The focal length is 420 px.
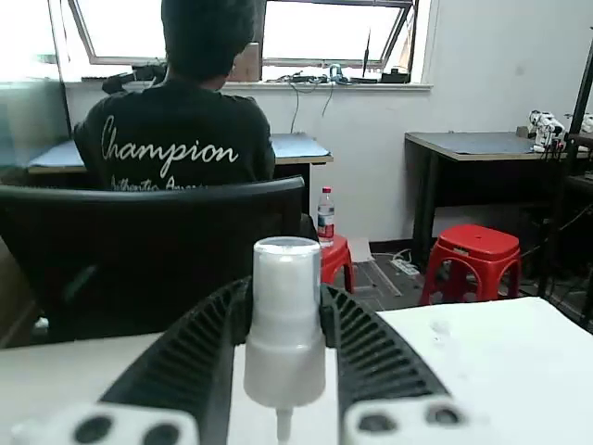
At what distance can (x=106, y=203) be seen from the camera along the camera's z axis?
57.6cm

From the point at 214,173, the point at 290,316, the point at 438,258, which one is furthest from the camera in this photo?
the point at 438,258

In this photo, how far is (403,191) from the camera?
2351 millimetres

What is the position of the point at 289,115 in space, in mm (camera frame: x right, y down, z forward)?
(-73, -545, 2121)

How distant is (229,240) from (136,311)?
0.599ft

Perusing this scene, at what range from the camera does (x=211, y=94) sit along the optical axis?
822mm

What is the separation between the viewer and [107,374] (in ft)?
1.548

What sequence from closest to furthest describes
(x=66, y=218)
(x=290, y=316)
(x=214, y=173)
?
(x=290, y=316) < (x=66, y=218) < (x=214, y=173)

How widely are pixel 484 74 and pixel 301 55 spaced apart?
973mm

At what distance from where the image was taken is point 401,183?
2333 mm

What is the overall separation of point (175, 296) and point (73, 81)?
163.1cm

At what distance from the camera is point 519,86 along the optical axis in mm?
2276

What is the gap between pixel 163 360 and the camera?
93mm

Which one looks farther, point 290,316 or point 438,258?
point 438,258

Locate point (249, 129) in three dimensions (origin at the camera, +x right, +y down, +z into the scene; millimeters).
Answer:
(-109, -189, 845)

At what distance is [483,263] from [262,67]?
1.402m

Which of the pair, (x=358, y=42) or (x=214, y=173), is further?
(x=358, y=42)

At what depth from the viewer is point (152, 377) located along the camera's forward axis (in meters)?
0.087

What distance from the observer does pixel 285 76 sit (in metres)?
2.092

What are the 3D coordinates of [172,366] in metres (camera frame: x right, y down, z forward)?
(-0.028, 0.031, 0.091)

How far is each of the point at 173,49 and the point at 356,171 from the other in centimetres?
157.0

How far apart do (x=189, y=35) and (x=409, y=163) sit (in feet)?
5.618

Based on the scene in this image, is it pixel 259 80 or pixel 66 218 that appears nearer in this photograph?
pixel 66 218
